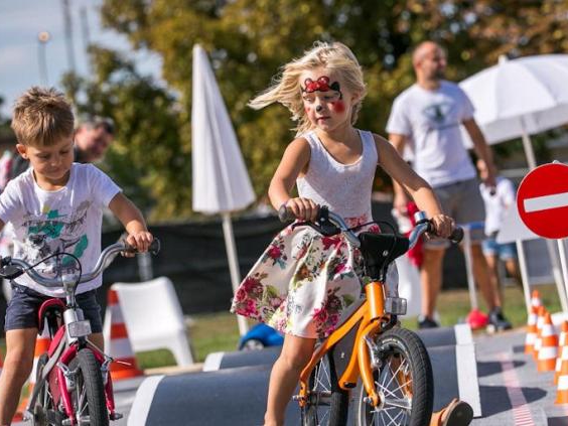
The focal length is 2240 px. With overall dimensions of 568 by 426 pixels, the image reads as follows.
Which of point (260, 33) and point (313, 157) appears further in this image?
point (260, 33)

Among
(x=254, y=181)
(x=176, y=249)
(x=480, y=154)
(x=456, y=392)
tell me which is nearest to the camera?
(x=456, y=392)

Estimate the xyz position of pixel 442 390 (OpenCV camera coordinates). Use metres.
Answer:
(0.78, 0.88, 11.06)

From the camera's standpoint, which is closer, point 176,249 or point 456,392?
point 456,392

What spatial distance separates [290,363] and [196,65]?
11.2 m

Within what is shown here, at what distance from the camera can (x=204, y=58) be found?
20390 mm

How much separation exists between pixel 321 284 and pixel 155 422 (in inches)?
71.5

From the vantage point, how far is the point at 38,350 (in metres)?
12.6

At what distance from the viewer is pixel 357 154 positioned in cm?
956

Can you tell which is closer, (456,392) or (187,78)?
(456,392)

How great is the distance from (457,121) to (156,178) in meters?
42.3

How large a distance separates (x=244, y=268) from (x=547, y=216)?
2679 centimetres

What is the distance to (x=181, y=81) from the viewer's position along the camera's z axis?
51.0 m

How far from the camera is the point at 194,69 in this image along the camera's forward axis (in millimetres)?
20417

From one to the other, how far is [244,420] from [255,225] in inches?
1046

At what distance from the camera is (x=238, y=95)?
49.1 meters

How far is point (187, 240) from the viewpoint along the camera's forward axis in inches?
1452

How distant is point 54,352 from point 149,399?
1639 millimetres

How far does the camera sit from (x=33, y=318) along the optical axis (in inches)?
386

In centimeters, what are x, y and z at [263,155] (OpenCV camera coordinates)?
(-44, -122, 4751)

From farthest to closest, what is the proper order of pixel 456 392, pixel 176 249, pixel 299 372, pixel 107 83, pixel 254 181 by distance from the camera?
pixel 107 83 > pixel 254 181 > pixel 176 249 > pixel 456 392 > pixel 299 372

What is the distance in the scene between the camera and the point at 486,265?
62.8 feet

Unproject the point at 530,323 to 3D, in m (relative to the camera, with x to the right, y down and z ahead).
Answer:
(1.82, 0.82, 16.50)
